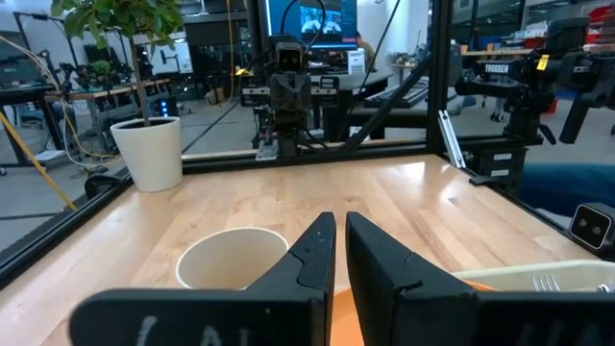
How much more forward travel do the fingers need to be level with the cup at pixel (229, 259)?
129mm from the fingertips.
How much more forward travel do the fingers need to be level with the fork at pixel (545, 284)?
169mm from the fingertips.
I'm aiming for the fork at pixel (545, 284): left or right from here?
Hmm, right.
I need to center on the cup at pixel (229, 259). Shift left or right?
I'd say left.
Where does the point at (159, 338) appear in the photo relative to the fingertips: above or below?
In the photo, the point at (159, 338) is below the fingertips.
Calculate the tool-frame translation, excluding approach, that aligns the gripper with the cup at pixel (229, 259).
Move the gripper 80mm to the left and 102mm down.
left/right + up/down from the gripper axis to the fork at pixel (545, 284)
Shift 236mm to the right and 161mm down.
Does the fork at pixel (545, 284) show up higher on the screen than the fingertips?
No.
